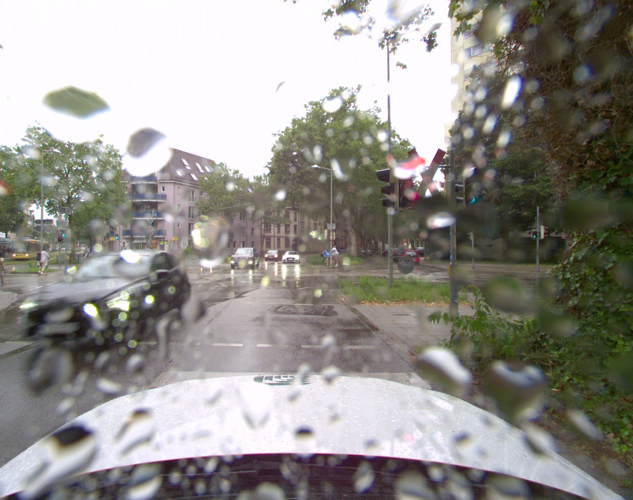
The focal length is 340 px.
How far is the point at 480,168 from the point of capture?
704 cm

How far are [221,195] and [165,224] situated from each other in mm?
9745

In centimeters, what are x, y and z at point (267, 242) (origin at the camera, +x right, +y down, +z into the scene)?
(-1126, -172, 7529)

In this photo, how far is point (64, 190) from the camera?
31021 mm

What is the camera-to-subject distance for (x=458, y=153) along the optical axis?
7150 mm

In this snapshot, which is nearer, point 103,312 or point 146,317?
point 103,312

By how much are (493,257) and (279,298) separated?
17.9 feet

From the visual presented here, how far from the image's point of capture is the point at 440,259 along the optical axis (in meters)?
42.9

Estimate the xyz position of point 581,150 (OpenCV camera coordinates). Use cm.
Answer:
(2073, -783, 2989)

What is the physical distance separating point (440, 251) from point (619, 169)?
2144 cm

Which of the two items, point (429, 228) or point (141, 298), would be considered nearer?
point (141, 298)

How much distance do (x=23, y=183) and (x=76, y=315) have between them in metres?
32.8

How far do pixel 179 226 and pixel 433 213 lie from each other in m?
51.4

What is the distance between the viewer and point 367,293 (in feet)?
33.3

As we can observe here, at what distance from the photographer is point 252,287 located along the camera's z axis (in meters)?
12.1

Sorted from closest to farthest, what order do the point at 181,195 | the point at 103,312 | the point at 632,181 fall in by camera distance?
the point at 103,312, the point at 632,181, the point at 181,195

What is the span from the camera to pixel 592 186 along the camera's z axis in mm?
30513

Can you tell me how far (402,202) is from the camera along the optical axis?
24.3ft

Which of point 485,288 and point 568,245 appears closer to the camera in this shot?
point 485,288

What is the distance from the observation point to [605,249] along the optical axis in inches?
1278

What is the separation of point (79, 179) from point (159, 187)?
1820cm

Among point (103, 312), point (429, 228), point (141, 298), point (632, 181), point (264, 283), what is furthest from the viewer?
point (429, 228)

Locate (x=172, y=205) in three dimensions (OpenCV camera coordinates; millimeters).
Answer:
(-22658, -6923, 51057)
